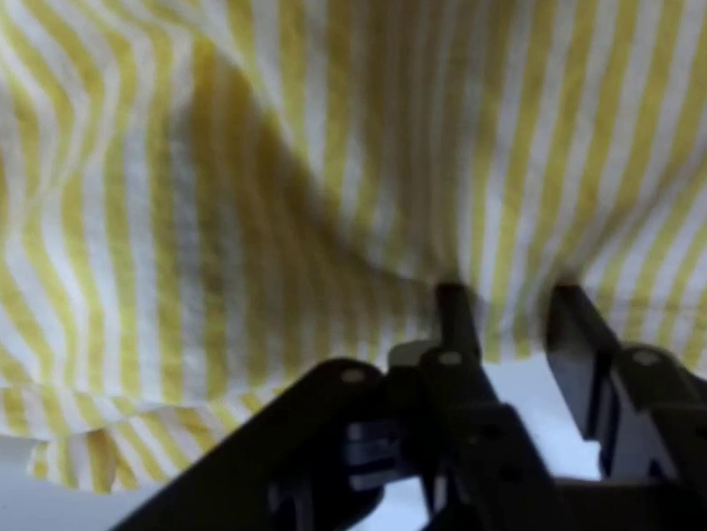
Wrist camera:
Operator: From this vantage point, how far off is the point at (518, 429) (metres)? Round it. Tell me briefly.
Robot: Around 0.10 meters.
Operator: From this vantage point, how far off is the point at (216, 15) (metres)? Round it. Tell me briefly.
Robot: Around 0.12 meters.
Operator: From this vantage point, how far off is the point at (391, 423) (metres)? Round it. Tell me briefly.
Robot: Around 0.12 meters.
